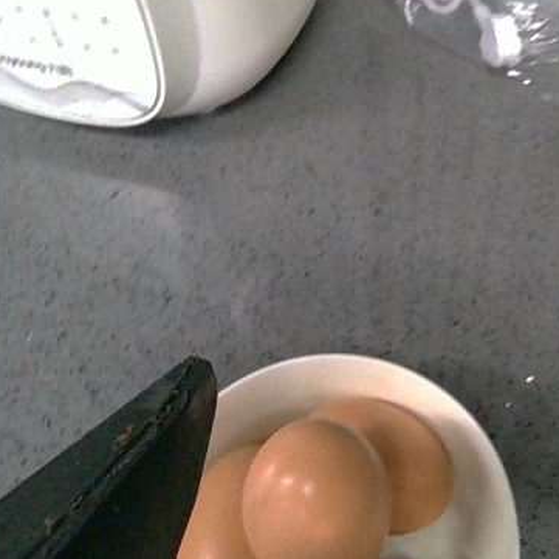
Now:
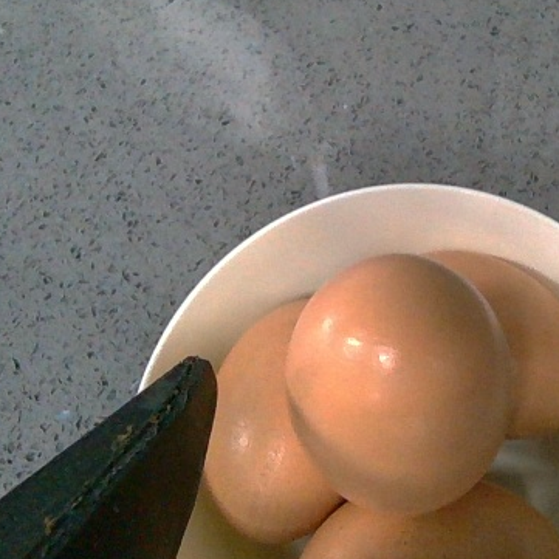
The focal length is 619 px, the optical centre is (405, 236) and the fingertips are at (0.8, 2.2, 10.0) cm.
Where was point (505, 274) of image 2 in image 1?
[390, 417]
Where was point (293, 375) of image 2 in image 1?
[246, 508]
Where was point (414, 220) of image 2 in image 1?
[323, 379]
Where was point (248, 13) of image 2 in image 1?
[180, 204]
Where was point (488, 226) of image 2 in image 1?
[379, 381]
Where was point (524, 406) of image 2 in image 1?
[402, 513]
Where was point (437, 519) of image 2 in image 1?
out of view
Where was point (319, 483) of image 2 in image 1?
out of view
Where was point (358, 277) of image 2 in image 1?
[287, 442]
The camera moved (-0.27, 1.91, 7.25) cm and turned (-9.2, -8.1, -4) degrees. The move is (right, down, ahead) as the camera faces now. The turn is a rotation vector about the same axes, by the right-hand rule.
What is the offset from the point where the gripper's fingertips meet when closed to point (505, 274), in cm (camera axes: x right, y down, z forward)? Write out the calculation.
Same point in image 1: (390, 417)
Lens distortion: small
Without the rotation = (390, 417) rotated by (9.2, 8.1, 4) degrees = (468, 315)
Disparity in y = 315 - 274 = 41 px
Pixels from centre = 315 - 236 = 79 px
Depth = (focal length × move down - pixels from centre × move ahead) / disparity = (619 × 1.91 - 79 × 7.25) / 41 = (1182.29 - 572.75) / 41 = 609.54 / 41 = 14.9 cm
Right of the camera = (x - centre x) × depth / focal length = (505 - 405) × 14.9 / 619 = 2.4 cm
Down from the camera = (y - centre y) × depth / focal length = (274 - 236) × 14.9 / 619 = 0.9 cm
From the fingertips = (right, down, depth) - fingertips = (2.4, 0.9, 14.9) - (0.8, 2.2, 10.0) = (1.6, -1.3, 4.9) cm
Between the fingers? no
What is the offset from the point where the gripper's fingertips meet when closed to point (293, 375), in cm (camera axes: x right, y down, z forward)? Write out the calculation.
Same point in image 1: (246, 508)
Lens distortion: small, but there's too little parallax to triangulate reliably
Depth ≈ 10.6 cm
Right of the camera = (x - centre x) × depth / focal length = (293 - 405) × 10.6 / 619 = -1.9 cm
Down from the camera = (y - centre y) × depth / focal length = (375 - 236) × 10.6 / 619 = 2.4 cm
From the fingertips = (right, down, depth) - fingertips = (-1.9, 2.4, 10.6) - (0.8, 2.2, 10.0) = (-2.7, 0.2, 0.6) cm
Between the fingers? maybe
